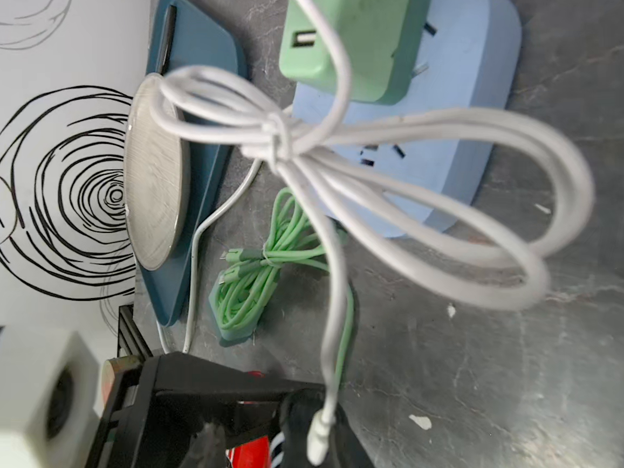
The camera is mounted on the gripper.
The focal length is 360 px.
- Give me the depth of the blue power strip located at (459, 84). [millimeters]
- 133 mm
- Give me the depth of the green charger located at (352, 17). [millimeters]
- 117 mm
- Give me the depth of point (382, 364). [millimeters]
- 195 mm
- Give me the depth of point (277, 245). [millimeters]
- 223 mm
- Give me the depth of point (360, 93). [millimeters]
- 138 mm
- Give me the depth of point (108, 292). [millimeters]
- 584 mm
